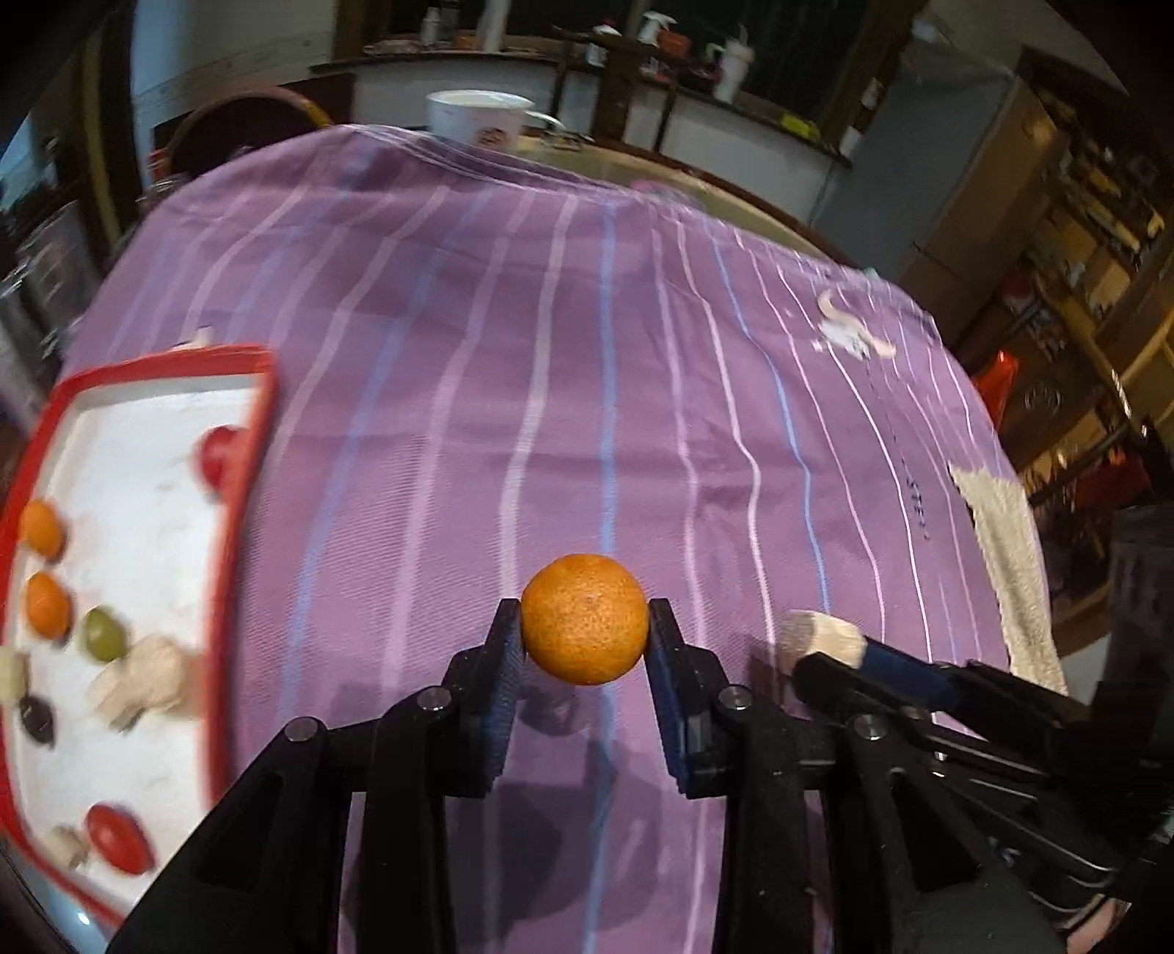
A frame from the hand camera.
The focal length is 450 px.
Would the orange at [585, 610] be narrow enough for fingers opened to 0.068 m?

Yes.

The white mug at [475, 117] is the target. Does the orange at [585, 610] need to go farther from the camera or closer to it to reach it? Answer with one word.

farther

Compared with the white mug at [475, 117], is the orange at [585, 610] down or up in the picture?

down

